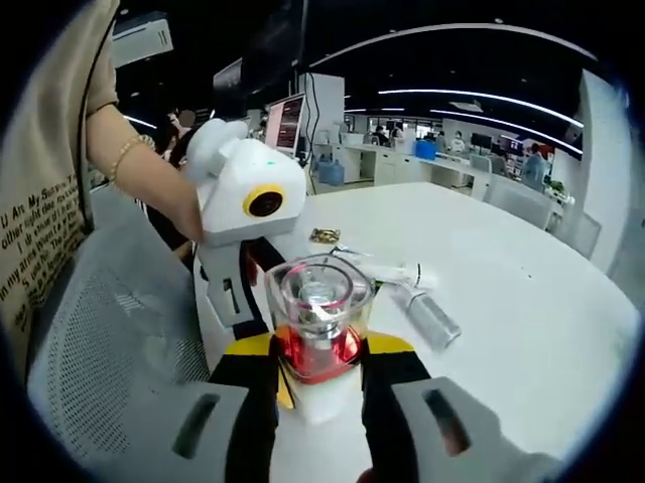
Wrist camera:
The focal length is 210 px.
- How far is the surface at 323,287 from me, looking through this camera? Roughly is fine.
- 9 cm
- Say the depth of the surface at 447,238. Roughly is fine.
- 47 cm
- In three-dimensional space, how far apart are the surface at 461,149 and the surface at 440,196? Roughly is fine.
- 460 cm
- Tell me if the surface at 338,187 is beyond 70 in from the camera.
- Yes
